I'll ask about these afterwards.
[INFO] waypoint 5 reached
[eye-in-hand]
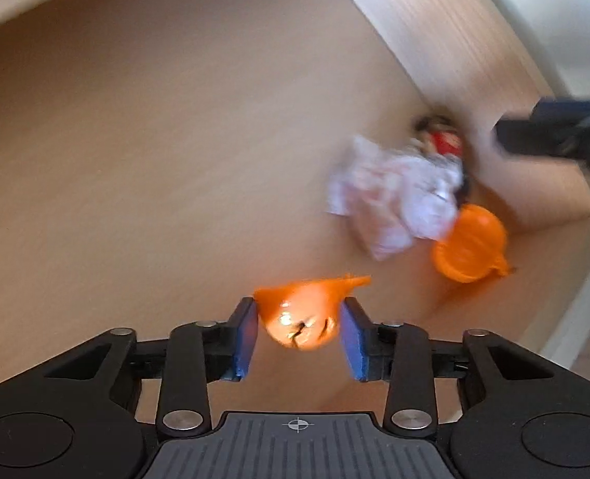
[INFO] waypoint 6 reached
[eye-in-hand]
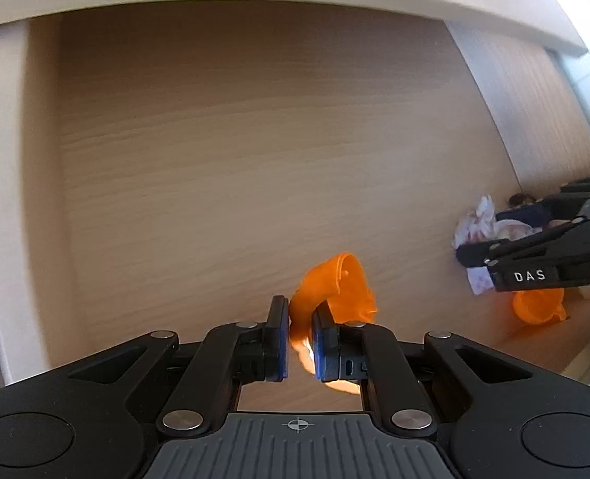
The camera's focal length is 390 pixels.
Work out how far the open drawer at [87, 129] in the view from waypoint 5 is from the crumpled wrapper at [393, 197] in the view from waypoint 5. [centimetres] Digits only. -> 17.8
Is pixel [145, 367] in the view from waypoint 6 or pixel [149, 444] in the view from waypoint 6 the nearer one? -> pixel [149, 444] in the view from waypoint 6
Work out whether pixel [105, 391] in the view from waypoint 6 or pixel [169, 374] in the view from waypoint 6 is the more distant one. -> pixel [169, 374] in the view from waypoint 6
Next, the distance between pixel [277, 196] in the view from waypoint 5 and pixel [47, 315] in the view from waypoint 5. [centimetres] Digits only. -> 14.7
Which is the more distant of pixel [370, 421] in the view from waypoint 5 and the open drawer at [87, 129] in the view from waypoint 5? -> open drawer at [87, 129] in the view from waypoint 5
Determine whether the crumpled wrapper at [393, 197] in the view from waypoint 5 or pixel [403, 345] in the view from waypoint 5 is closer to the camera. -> pixel [403, 345] in the view from waypoint 5
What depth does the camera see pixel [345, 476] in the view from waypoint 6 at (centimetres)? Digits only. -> 4.9
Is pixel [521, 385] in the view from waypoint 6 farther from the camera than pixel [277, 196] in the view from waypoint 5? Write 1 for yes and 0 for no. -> 0
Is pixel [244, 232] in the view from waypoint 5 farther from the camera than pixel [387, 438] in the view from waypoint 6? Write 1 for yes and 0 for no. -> 1
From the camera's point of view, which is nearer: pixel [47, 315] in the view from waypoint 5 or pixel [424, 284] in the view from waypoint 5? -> pixel [47, 315] in the view from waypoint 5
